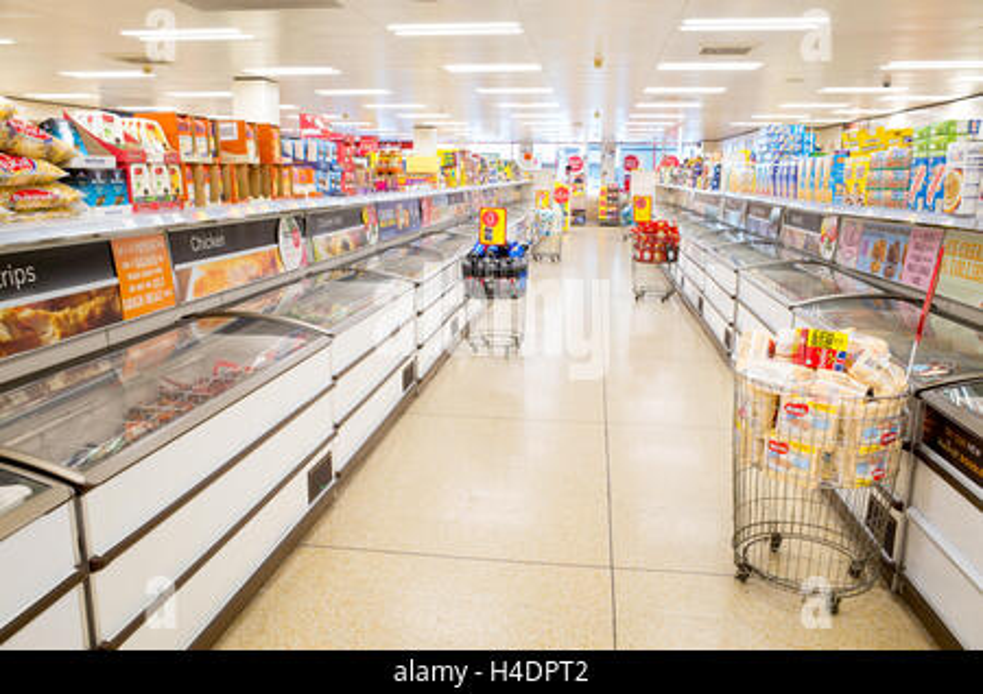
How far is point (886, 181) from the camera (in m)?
4.004
